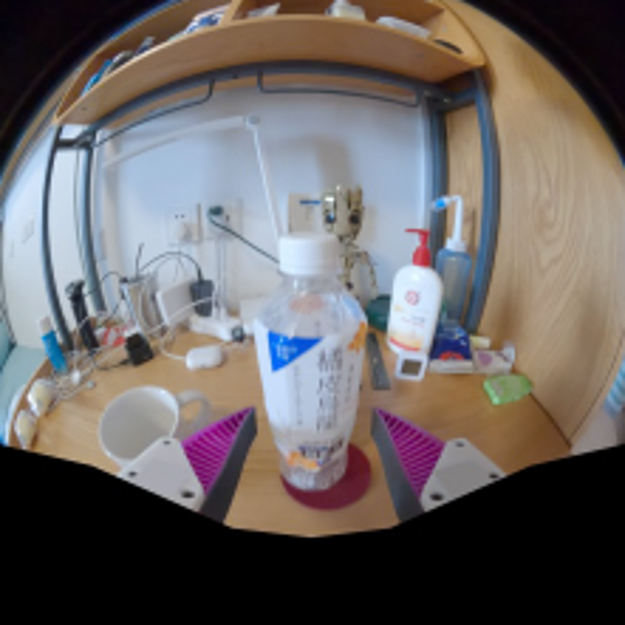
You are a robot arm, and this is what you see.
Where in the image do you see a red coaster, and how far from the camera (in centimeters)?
(346,490), 18 cm
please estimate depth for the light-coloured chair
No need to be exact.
The camera can't see the light-coloured chair from here.
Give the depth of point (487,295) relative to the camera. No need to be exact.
That's 36 cm.
